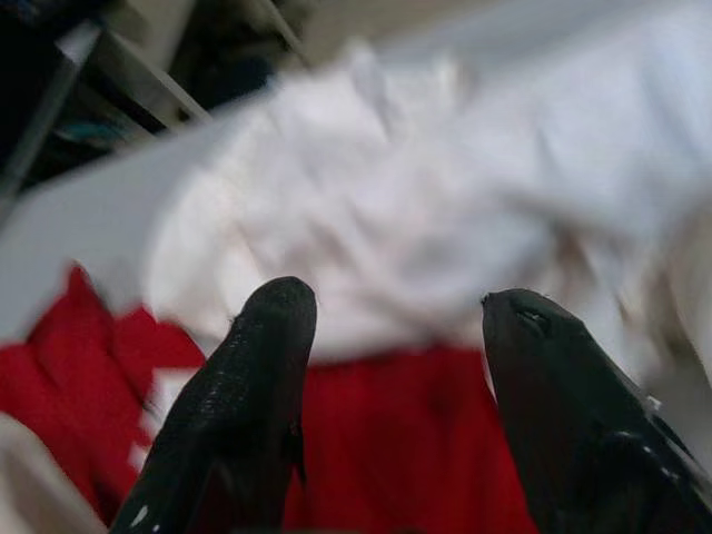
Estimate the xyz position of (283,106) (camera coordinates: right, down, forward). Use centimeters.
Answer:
(-5.6, -11.6, 32.6)

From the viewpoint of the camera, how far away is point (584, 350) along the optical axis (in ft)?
0.231

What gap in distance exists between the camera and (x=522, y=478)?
0.076m

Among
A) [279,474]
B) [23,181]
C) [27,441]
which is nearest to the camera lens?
[279,474]

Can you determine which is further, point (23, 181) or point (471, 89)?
point (23, 181)

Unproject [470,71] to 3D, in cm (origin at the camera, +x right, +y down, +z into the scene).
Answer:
(7.0, -12.5, 28.8)

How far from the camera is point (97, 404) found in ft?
0.839

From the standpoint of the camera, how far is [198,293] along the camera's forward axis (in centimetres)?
24.3

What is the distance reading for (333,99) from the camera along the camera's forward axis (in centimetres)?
32.2

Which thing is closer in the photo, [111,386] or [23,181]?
[111,386]

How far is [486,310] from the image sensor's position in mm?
96

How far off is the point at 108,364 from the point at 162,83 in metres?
0.765

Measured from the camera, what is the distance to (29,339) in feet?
1.151

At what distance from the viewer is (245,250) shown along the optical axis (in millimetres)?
242

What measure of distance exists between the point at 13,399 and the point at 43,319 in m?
0.073

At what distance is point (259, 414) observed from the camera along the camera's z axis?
0.062m

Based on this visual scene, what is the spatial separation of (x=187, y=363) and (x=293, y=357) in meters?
0.208

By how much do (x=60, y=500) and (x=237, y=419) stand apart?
208mm

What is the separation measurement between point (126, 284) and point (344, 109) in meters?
0.216

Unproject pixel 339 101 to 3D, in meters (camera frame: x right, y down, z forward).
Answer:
(-0.015, -0.116, 0.318)

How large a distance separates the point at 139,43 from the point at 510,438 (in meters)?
0.984

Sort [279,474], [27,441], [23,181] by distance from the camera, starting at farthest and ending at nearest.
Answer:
[23,181]
[27,441]
[279,474]
